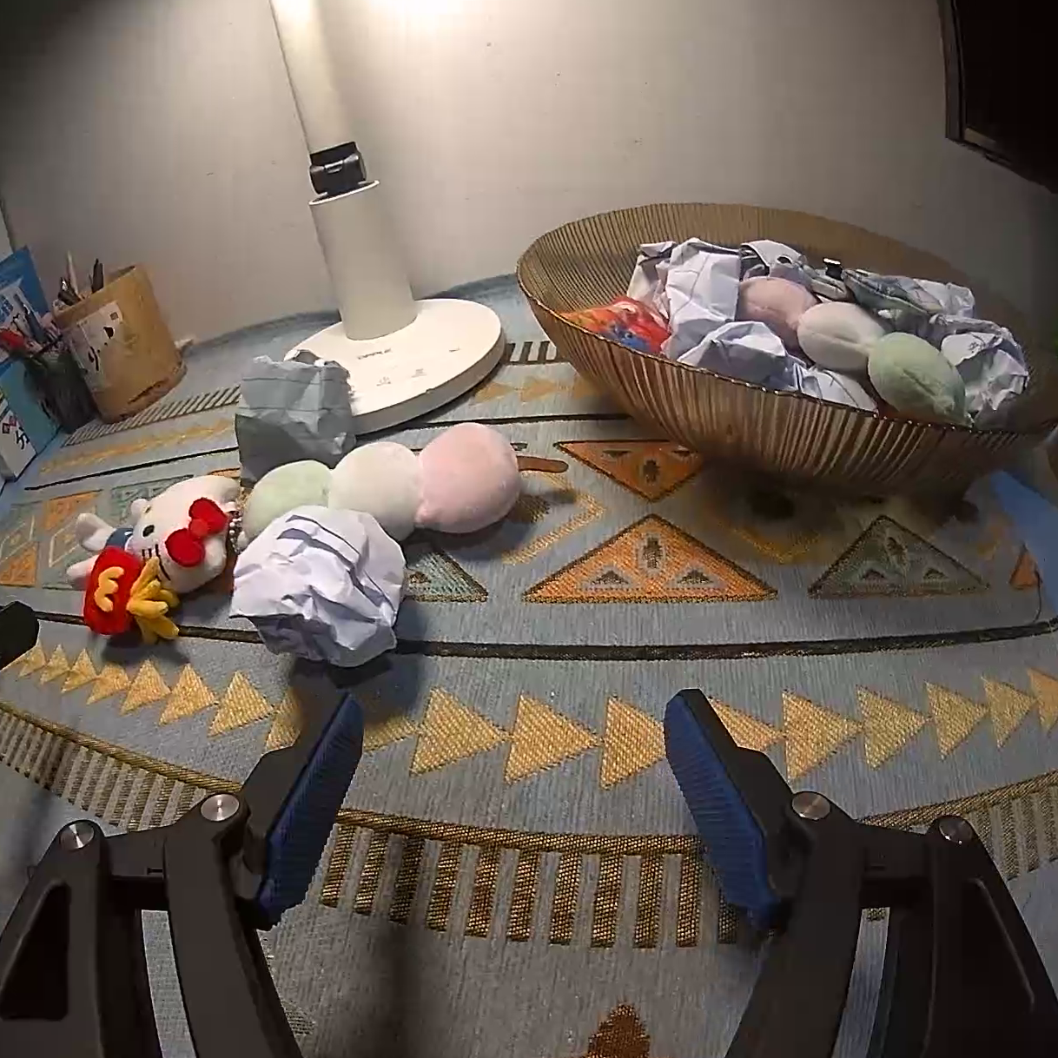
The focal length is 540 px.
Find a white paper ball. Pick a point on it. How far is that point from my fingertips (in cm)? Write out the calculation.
Where the fingertips would meet: pixel (514, 706), depth ≈ 12.9 cm
White paper ball: pixel (321, 583), depth ≈ 14.1 cm
Forward = object depth − fingertip depth = 14.1 − 12.9 = 1.2 cm
Right of the fingertips ≈ -5.3 cm
Down from the fingertips ≈ -3.0 cm
Straight-line distance = √(forward² + right² + down²) = √(1.2² + (-5.3)² + (-3.0)²) = 6.2 cm
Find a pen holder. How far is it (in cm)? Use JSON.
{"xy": [117, 340], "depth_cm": 32.9}
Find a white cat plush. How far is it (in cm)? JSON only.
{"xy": [178, 522], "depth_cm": 18.7}
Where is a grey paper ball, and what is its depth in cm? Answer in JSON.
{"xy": [295, 418], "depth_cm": 21.8}
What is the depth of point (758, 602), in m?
0.166
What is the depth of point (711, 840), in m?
0.084
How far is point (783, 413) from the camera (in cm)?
12.6
